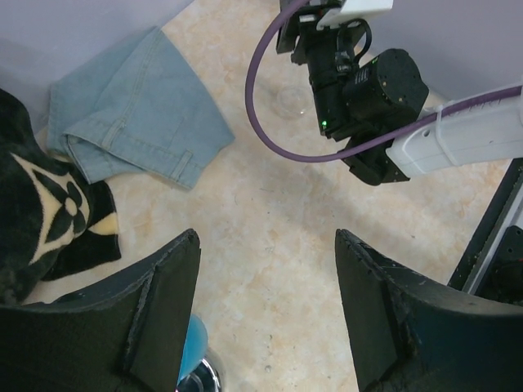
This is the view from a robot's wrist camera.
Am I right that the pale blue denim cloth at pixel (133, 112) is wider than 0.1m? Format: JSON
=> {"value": true}
